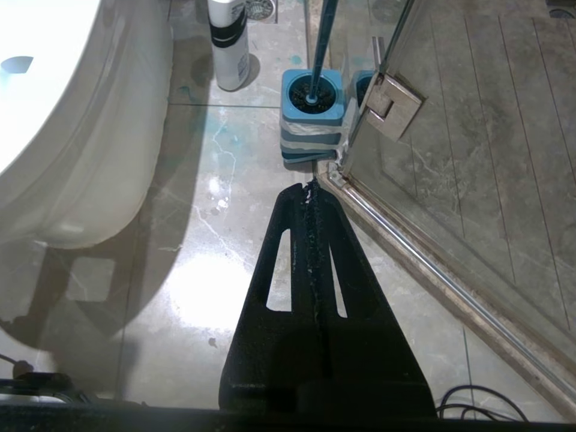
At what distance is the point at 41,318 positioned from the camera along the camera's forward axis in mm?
642

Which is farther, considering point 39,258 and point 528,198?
point 39,258

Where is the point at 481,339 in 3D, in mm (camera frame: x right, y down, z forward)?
(323, 208, 660)

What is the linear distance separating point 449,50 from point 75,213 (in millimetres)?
561

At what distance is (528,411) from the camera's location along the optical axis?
24.51 inches

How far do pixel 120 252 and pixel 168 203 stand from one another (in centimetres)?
12.7

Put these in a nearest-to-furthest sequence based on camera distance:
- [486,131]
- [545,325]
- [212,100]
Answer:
[486,131], [545,325], [212,100]

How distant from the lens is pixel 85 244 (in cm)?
68.5

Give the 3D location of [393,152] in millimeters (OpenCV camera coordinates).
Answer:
(149, -91, 561)

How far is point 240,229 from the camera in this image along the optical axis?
28.19 inches

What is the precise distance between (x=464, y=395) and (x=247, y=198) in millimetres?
495

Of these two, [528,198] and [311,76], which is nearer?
[528,198]

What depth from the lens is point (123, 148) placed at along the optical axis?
0.644 meters

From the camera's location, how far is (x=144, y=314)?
2.145 feet

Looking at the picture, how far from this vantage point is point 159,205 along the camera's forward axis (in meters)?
0.726

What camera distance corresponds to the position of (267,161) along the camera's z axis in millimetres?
771

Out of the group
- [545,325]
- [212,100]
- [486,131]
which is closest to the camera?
[486,131]

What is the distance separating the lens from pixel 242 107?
0.820 metres

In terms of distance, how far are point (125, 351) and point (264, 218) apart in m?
0.332

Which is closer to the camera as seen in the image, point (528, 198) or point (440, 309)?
point (528, 198)

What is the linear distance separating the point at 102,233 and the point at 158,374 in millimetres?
263

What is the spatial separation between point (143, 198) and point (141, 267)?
0.447 ft

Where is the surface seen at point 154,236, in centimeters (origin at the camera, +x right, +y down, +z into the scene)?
(-24.9, 3.7, 70.4)
